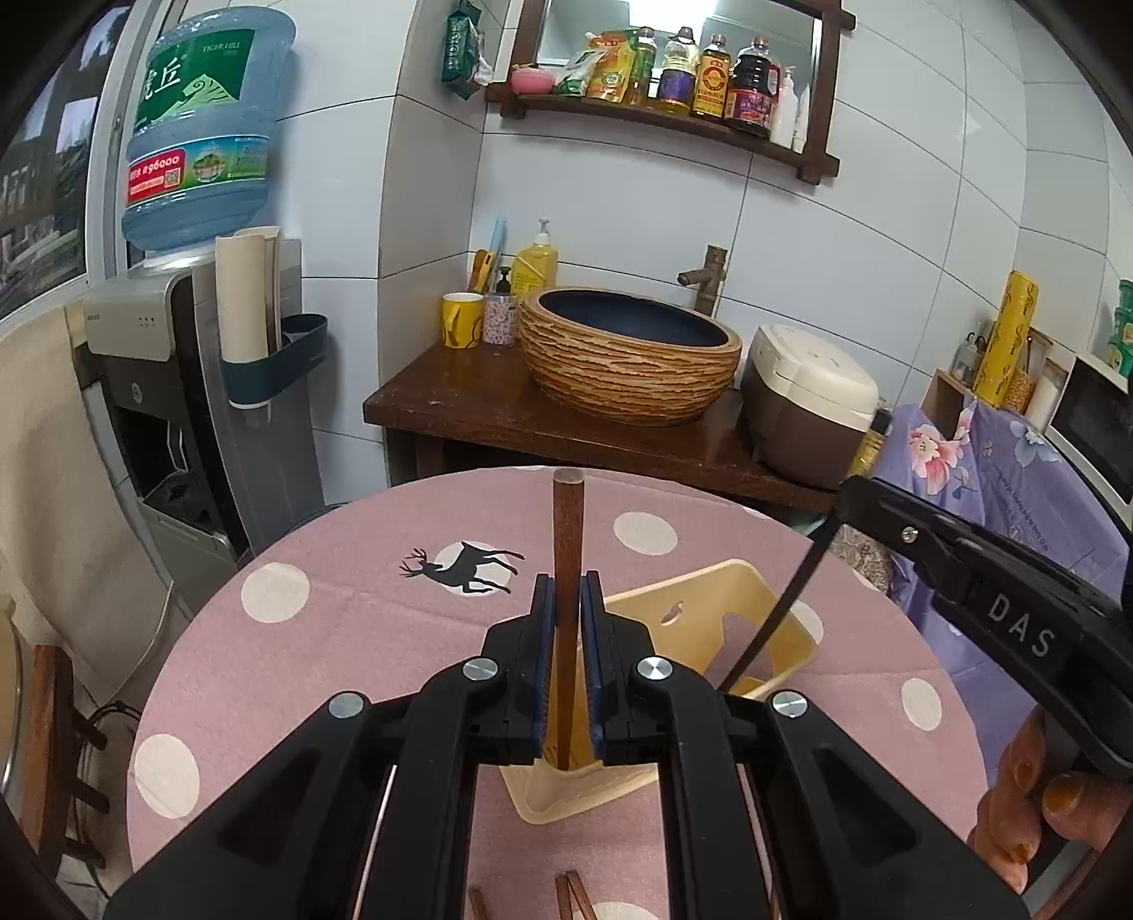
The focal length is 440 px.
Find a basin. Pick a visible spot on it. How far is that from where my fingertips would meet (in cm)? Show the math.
Where the fingertips would meet: pixel (566, 588), depth ≈ 13.1 cm
Basin: pixel (615, 356), depth ≈ 56.5 cm
Forward = object depth - fingertip depth = 56.5 - 13.1 = 43.4 cm
Right of the fingertips ≈ 6.5 cm
Down from the fingertips ≈ -19.3 cm
Straight-line distance = sqrt(forward^2 + right^2 + down^2) = sqrt(43.4^2 + 6.5^2 + (-19.3)^2) = 47.9 cm
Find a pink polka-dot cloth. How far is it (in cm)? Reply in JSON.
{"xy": [383, 592], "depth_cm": 34.2}
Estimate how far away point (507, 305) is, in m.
0.815
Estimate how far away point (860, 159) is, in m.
0.619
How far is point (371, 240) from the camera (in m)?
0.534
